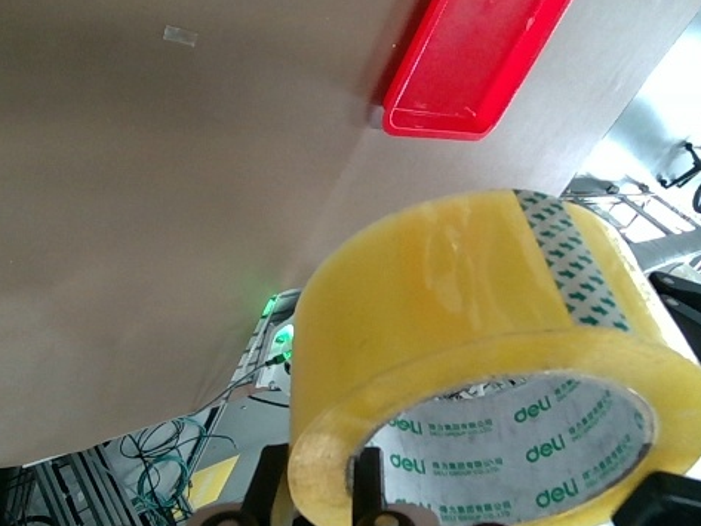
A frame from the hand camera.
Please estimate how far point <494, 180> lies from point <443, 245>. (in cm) I'd say 101.9 centimetres.
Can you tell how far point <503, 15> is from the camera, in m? 0.776 metres from the camera.
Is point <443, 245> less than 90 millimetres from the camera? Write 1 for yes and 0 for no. 0
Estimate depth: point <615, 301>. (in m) Point <615, 301> sits about 0.120 metres away.
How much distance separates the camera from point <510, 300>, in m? About 0.116 metres.
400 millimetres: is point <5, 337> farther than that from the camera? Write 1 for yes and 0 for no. 1
